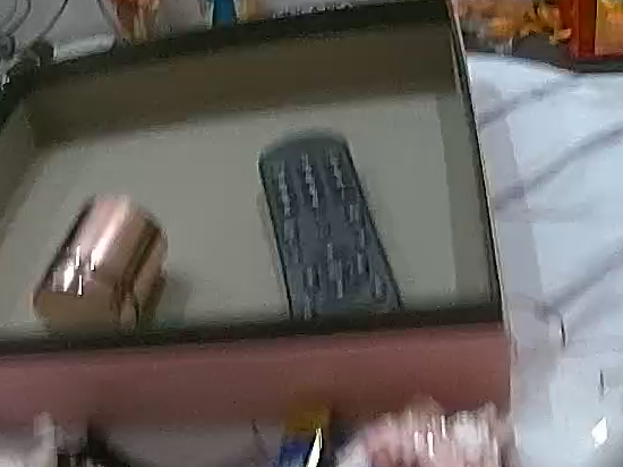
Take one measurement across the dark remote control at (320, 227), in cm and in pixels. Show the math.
Actual size ≈ 4.1 cm
Edge pixels: (276, 237), (370, 217)
Size in the image = √((370 − 276)² + (237 − 217)²) = 96 px
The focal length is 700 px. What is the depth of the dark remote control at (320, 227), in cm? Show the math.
Depth = focal length × actual size / size in the image = 700 × 4.1 / 96 = 29.9 cm
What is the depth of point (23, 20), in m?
1.217
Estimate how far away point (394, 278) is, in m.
0.297
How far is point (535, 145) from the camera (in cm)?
34.2
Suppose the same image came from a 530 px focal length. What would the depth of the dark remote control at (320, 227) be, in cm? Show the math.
Depth = focal length × actual size / size in the image = 530 × 4.1 / 96 = 22.6 cm
